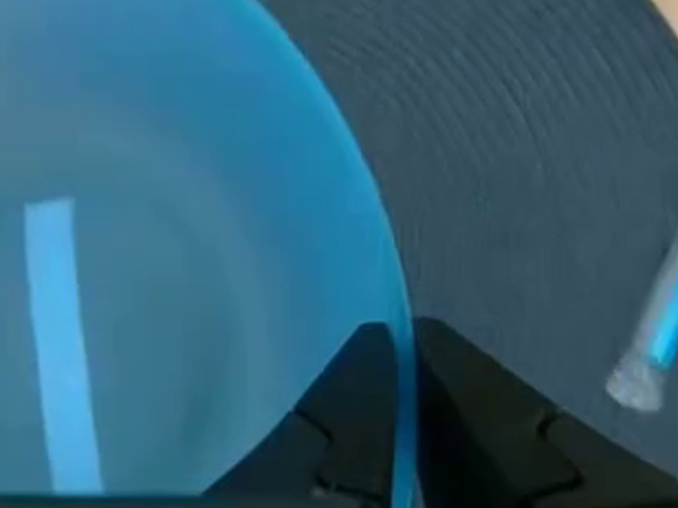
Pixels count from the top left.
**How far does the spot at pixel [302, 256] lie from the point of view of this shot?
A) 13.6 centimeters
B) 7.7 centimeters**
A) 13.6 centimeters

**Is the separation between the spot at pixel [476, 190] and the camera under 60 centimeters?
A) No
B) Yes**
B) Yes

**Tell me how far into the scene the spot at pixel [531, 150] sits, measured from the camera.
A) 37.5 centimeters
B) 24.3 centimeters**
B) 24.3 centimeters

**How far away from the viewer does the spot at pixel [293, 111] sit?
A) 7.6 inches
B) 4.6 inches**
B) 4.6 inches

